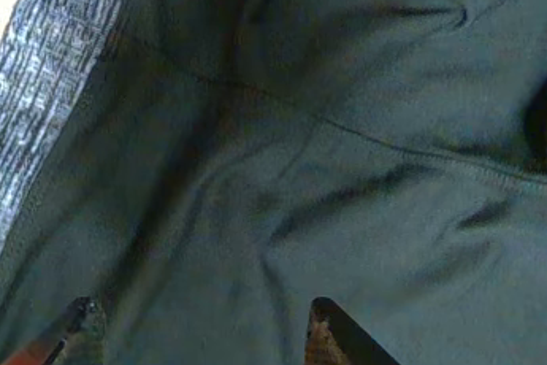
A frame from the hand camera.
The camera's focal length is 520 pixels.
Operator: The waistband at pixel 5,126: nearer than 300 mm to the end effector's fingertips? (yes/no)
Robot: Yes.
